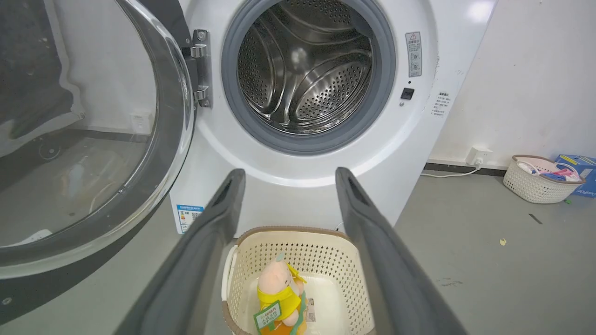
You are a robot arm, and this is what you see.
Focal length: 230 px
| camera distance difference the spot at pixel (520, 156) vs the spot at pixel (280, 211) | 20.5 in |
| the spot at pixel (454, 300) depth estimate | 22.8 in |
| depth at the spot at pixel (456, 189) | 41.2 in |
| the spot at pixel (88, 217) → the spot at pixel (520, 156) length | 65.1 in |
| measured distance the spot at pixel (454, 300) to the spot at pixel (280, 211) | 20.5 in |
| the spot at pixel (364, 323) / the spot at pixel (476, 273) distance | 19.3 in |
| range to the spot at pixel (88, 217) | 11.1 in |
